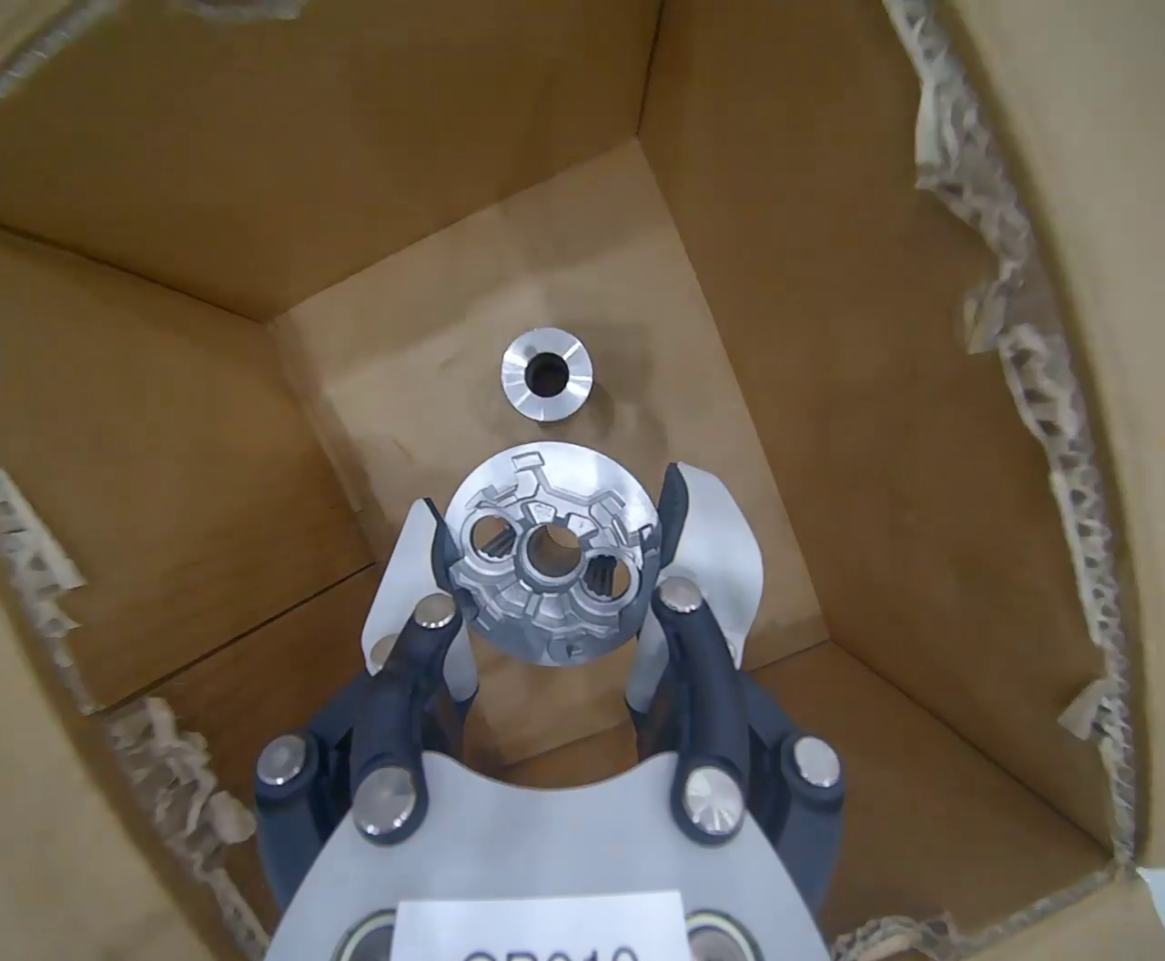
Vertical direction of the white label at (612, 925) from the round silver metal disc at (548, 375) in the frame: down
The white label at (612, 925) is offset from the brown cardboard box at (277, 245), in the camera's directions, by 0.133 metres right, 0.159 metres down and 0.130 metres back.
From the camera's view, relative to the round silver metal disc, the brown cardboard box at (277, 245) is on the left.
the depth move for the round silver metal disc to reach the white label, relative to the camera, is closer
